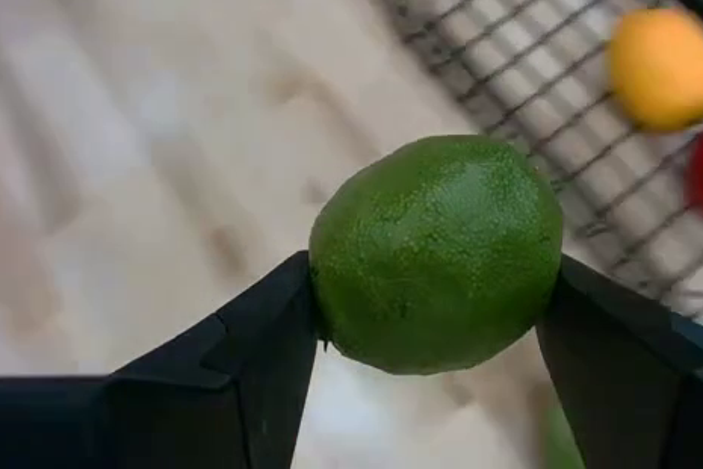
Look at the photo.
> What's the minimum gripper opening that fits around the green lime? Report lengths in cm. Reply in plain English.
It's about 4.7 centimetres across.
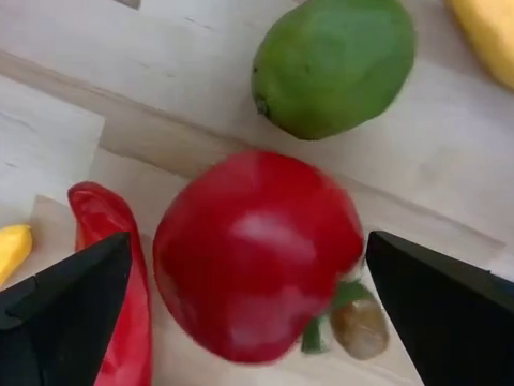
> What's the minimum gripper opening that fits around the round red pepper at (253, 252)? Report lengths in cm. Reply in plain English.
It's about 5.3 centimetres across.
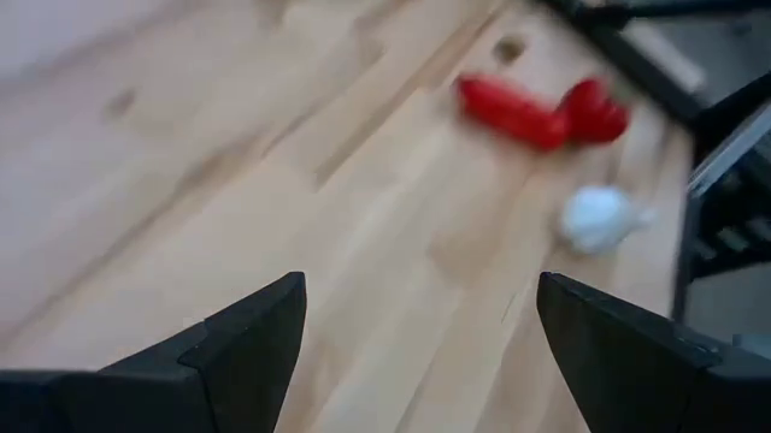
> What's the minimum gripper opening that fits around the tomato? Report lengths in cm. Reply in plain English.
It's about 6.5 centimetres across.
